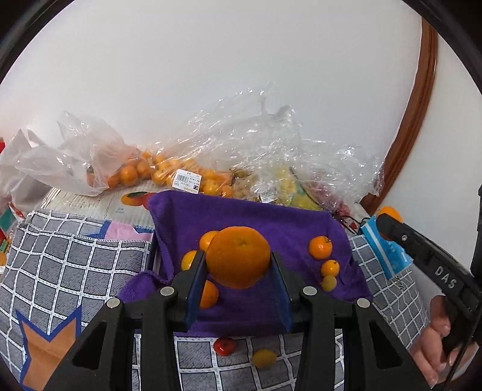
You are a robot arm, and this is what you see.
The breadth of the orange seen at column 238, row 254 is about 4cm.
From the camera's viewpoint, the farther of the orange seen at column 238, row 254 and the red fruit seen at column 225, row 346 is the red fruit.
